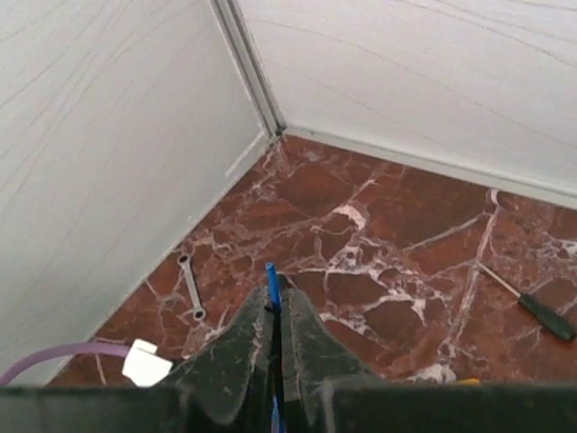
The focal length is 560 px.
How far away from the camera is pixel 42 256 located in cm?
80.1

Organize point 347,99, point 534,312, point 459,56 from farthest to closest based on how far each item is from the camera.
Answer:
1. point 347,99
2. point 459,56
3. point 534,312

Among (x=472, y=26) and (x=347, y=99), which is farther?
(x=347, y=99)

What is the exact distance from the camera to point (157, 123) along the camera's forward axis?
0.887 metres

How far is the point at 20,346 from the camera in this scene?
81.6 cm

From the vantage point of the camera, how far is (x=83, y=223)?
2.748 ft

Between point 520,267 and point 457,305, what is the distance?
0.093 meters

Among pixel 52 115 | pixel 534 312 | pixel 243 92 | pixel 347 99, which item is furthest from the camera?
pixel 243 92

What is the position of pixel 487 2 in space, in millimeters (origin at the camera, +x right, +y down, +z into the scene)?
(221, -238, 627)

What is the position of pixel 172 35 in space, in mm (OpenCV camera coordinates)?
(-178, -276, 858)

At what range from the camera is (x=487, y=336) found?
647 millimetres

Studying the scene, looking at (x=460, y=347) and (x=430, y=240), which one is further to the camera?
(x=430, y=240)

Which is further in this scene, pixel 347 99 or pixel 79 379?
pixel 347 99

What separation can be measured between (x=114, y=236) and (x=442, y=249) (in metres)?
0.500

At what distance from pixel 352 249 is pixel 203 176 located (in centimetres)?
33.0

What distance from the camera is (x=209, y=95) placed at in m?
0.950

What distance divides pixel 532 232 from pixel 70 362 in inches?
26.53

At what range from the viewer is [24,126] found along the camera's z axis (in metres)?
0.729

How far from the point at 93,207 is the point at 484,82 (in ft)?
1.899

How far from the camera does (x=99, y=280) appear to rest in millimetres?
890

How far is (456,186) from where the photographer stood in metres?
0.819

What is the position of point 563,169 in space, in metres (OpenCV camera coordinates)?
(0.358, -0.061, 0.732)

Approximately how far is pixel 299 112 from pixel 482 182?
1.179ft
